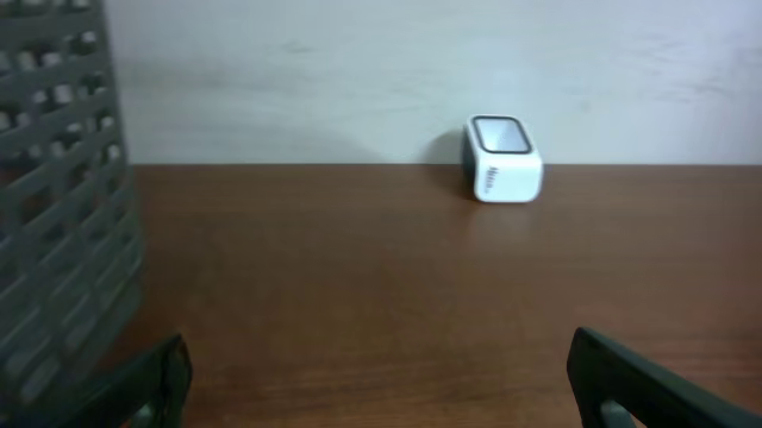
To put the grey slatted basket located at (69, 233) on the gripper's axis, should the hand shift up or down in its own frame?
down
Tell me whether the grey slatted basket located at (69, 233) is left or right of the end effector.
left
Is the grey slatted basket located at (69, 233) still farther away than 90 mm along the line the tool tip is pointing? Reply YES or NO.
YES
